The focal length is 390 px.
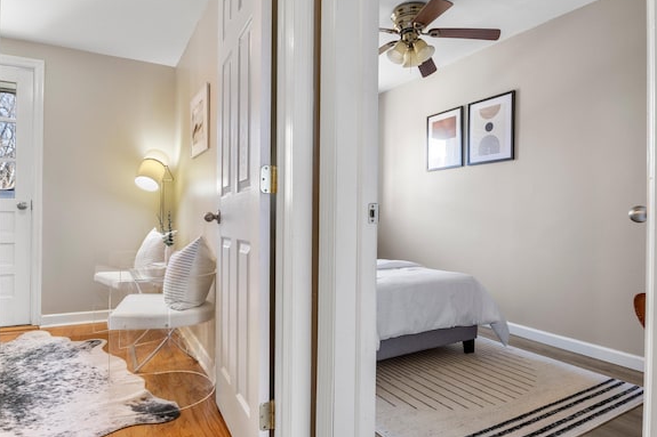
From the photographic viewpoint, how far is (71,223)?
135 inches

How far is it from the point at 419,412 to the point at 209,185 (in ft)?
5.86

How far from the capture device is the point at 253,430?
136cm

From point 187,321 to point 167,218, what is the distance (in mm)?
1978

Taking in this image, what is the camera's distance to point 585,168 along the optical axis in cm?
290

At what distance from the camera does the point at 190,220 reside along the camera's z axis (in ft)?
9.89

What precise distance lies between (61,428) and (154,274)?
93 cm

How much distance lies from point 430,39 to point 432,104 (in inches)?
33.5

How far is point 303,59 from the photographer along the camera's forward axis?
121cm

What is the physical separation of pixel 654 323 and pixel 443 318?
215 centimetres

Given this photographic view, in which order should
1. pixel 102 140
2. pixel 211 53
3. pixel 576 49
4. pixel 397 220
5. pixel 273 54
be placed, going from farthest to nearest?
pixel 397 220 → pixel 102 140 → pixel 576 49 → pixel 211 53 → pixel 273 54

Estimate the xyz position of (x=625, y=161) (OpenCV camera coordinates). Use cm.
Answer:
(200, -38, 267)

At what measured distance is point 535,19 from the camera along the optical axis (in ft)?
10.1

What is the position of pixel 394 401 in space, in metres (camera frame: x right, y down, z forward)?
(0.36, 1.00, 2.11)

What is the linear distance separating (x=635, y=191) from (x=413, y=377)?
1.91 m

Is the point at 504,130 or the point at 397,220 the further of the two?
the point at 397,220

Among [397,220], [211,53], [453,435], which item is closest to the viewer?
[453,435]

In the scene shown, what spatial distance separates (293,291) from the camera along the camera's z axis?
47.6 inches

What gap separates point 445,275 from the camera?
281 centimetres

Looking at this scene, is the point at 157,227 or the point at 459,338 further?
the point at 157,227

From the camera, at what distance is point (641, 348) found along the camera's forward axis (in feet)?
8.21

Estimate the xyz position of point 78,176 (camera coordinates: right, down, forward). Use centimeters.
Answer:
(-228, -38, 346)

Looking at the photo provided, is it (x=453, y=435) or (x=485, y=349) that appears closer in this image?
(x=453, y=435)
